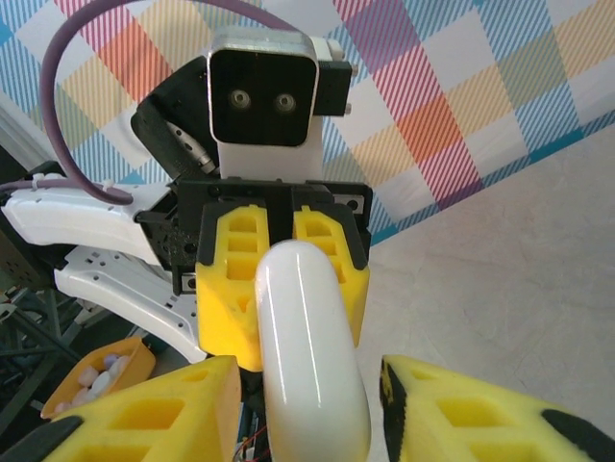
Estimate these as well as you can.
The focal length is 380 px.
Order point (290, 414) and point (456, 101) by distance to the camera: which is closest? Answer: point (290, 414)
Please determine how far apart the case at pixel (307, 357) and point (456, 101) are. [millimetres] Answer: 636 millimeters
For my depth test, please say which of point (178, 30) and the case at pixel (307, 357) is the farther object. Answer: I think point (178, 30).
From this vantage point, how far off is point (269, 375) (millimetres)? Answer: Around 86 millimeters.
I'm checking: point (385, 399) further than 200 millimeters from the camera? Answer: Nope
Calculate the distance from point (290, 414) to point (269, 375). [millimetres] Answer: Around 10 millimeters, point to point.
